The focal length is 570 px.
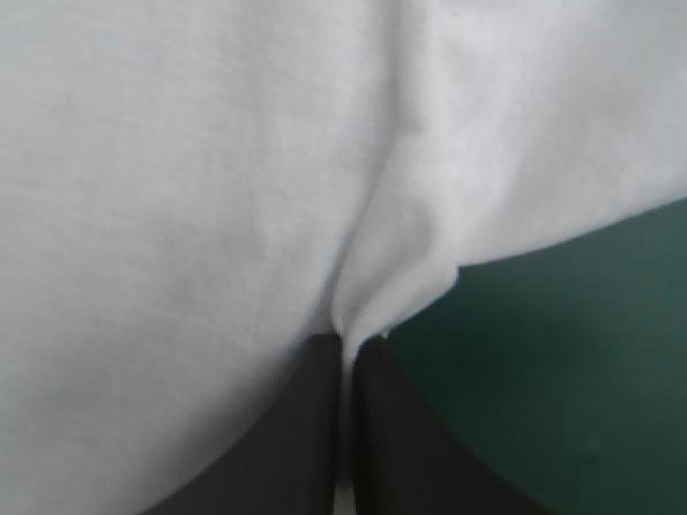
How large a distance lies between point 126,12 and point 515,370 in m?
0.099

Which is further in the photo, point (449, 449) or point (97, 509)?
point (97, 509)

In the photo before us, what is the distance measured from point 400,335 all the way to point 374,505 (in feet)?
0.166

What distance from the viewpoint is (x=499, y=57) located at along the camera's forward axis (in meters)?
0.103

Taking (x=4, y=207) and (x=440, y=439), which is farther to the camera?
(x=4, y=207)

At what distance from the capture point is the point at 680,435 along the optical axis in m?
0.114

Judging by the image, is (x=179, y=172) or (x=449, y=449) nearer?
(x=449, y=449)

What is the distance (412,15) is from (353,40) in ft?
0.037

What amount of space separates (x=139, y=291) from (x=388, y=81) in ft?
0.205

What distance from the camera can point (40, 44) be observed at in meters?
0.102

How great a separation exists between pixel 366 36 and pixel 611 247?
0.197 ft

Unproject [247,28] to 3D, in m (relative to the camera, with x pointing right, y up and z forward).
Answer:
(-0.017, 0.042, 0.102)

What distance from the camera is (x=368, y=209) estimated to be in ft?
0.356

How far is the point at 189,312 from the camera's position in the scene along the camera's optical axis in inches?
4.43

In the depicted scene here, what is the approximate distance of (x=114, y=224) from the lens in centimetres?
10.9

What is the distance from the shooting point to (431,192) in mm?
105

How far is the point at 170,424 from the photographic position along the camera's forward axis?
11.7 centimetres

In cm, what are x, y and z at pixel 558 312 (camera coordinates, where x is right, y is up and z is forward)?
(4.1, -1.0, 11.0)

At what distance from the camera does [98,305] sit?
4.42 inches

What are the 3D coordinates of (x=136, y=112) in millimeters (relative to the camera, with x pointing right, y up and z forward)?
(-38, 27, 105)

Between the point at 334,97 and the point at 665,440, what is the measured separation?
92 mm
